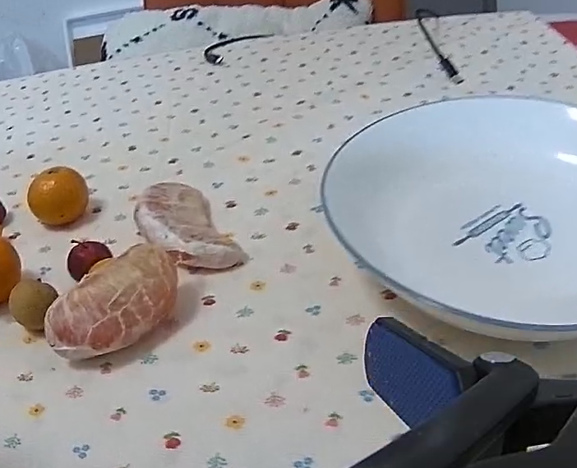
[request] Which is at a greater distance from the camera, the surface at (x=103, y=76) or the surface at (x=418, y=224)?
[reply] surface at (x=103, y=76)
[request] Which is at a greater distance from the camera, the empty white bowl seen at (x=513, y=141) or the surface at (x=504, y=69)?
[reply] surface at (x=504, y=69)
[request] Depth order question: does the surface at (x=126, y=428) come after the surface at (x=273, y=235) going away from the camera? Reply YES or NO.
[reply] NO
